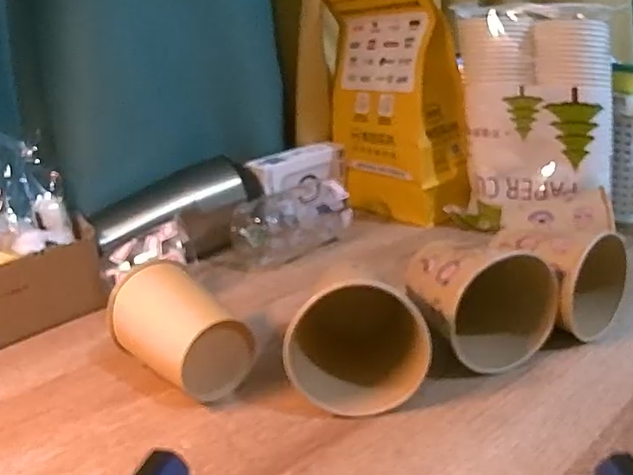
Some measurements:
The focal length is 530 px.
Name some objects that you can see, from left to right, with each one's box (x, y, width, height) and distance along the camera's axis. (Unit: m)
- brown paper cup: [108, 261, 147, 142], 0.280 m
- clear plastic bottle: [230, 180, 123, 87], 0.449 m
- cardboard box: [246, 143, 97, 53], 0.556 m
- brown paper cup: [283, 266, 149, 151], 0.319 m
- brown paper cup: [406, 241, 152, 133], 0.344 m
- paper cup package: [453, 3, 162, 221], 0.432 m
- brown paper cup: [489, 229, 138, 113], 0.353 m
- brown paper cup: [500, 189, 115, 46], 0.381 m

